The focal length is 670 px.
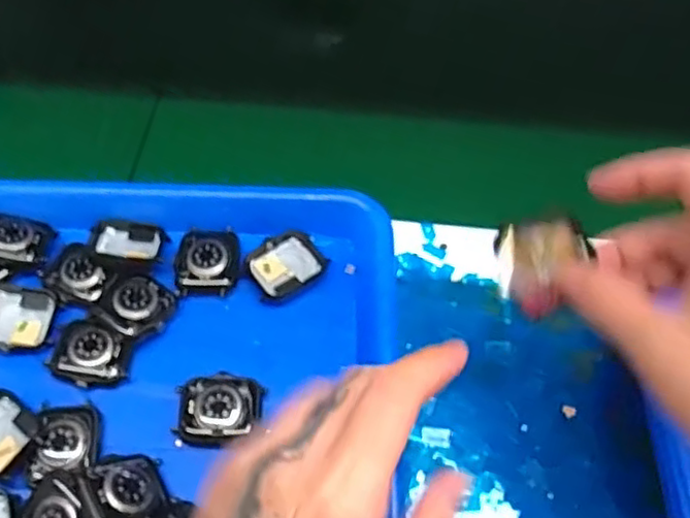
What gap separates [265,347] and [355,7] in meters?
0.849

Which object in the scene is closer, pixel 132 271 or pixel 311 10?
pixel 132 271

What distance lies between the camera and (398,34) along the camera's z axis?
110.4 cm

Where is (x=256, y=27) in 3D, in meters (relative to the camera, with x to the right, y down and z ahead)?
(-0.146, -0.376, 1.082)

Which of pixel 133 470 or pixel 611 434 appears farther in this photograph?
pixel 611 434

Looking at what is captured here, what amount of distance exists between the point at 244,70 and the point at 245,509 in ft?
3.318

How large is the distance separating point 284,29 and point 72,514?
0.934 metres

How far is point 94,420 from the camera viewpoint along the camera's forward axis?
340 mm

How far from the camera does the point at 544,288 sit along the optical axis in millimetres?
306

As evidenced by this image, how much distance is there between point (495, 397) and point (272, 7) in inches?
34.11

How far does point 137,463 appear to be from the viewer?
32.4cm

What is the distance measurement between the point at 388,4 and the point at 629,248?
87.2 cm

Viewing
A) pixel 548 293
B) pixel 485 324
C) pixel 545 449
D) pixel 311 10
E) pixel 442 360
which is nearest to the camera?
pixel 442 360

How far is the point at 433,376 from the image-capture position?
0.800ft

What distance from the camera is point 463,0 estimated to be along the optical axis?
105.4 centimetres

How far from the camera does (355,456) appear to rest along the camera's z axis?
0.716 ft

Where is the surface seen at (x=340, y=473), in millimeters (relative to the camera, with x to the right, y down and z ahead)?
(-2, 69, 216)

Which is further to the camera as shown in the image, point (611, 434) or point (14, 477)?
point (611, 434)

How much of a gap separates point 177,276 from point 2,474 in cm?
14.0

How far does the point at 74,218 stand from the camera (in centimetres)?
41.0

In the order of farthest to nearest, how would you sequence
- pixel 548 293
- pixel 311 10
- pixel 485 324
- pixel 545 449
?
1. pixel 311 10
2. pixel 485 324
3. pixel 545 449
4. pixel 548 293

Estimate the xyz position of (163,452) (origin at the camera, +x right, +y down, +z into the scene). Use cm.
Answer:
(-9.5, 10.1, 34.0)

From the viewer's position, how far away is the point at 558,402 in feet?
1.220
